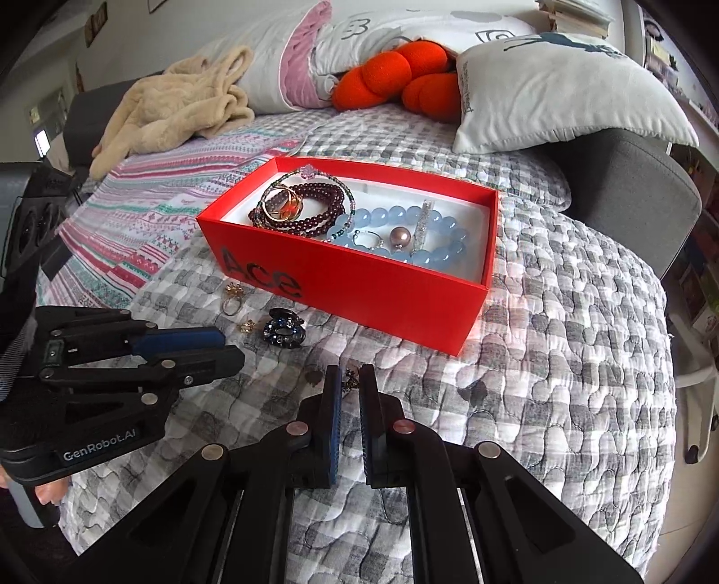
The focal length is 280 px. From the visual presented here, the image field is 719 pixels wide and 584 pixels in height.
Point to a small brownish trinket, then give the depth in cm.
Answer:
(350, 378), 14.2 cm

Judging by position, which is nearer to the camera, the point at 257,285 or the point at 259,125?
the point at 257,285

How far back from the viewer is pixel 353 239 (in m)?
0.158

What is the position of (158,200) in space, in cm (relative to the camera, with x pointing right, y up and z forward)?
(-40.3, 21.6, 44.5)

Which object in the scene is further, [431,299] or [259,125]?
[259,125]

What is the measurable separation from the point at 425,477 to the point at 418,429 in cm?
2.0

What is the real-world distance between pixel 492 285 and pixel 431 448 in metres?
0.142

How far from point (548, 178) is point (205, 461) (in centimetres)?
47.8

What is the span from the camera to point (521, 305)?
161 mm

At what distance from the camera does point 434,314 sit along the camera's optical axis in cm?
12.8

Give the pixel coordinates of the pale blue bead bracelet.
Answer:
(405,219)

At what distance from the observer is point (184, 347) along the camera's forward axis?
5.28 inches

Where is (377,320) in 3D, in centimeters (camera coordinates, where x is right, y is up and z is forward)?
(1.5, -0.9, 15.4)

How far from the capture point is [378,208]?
164mm

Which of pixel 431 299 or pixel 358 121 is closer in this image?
pixel 431 299

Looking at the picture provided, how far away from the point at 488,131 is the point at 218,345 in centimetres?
41.1

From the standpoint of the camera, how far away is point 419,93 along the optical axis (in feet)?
1.544

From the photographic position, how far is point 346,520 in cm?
9.6

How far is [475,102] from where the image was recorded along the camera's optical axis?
0.286 meters
